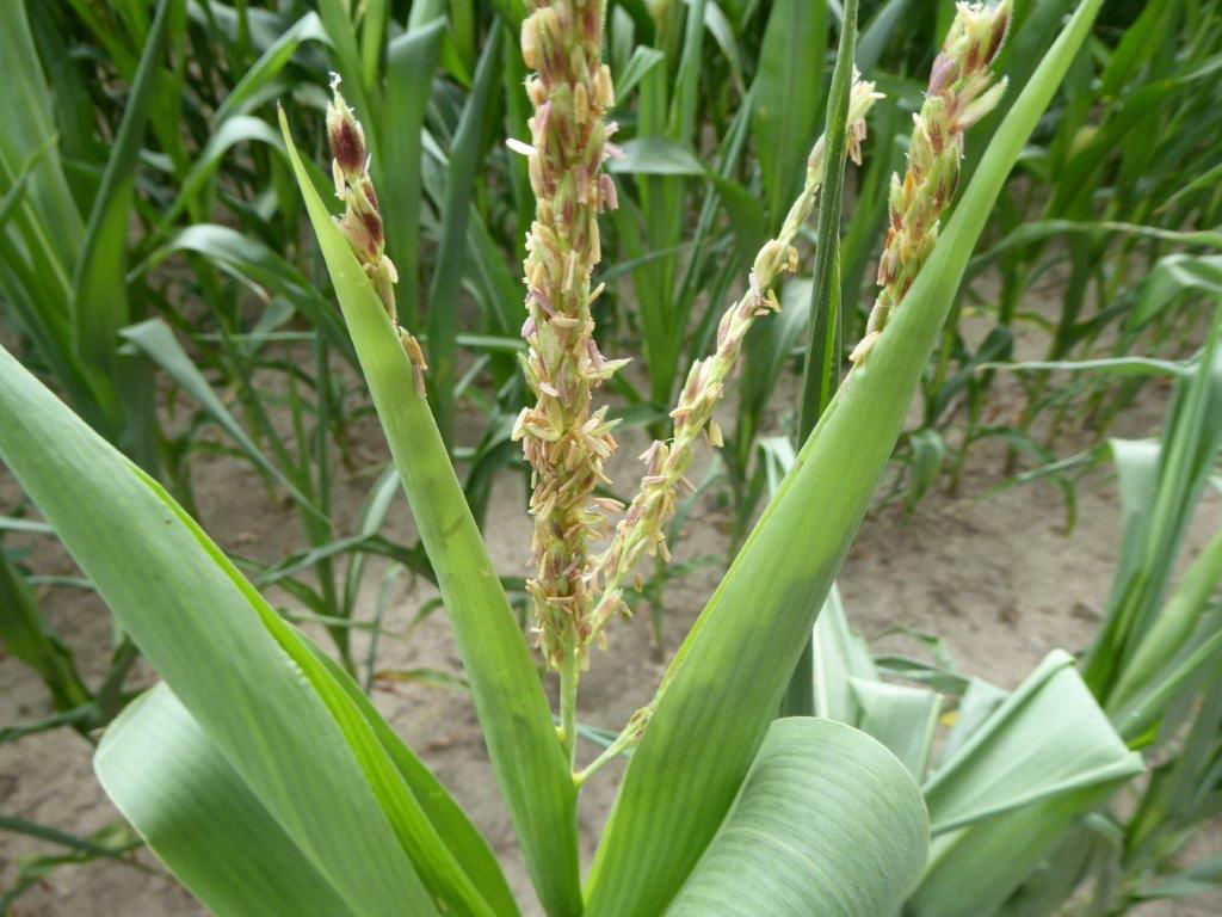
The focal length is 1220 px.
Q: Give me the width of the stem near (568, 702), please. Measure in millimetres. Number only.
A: 5
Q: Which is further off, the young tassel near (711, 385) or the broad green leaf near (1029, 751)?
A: broad green leaf
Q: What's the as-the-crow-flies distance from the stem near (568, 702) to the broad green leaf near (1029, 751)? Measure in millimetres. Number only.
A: 190
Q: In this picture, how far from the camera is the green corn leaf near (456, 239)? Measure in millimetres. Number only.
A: 687
